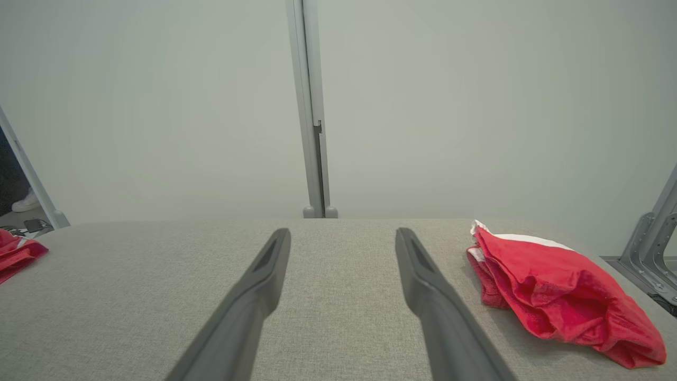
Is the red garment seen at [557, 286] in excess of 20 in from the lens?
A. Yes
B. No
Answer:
B.
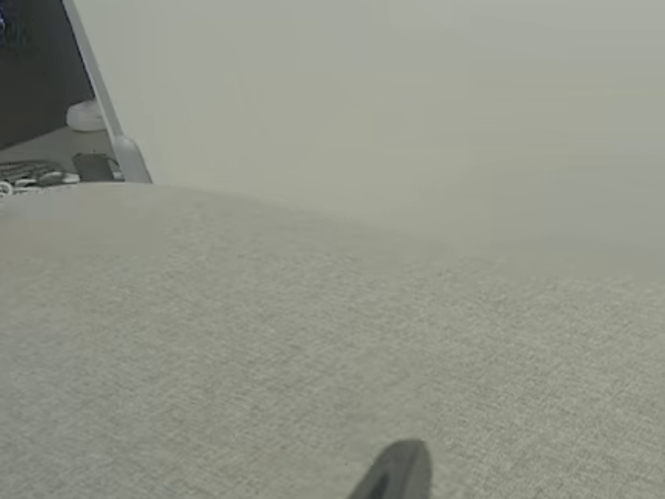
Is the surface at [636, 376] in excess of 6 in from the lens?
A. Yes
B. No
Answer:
A.
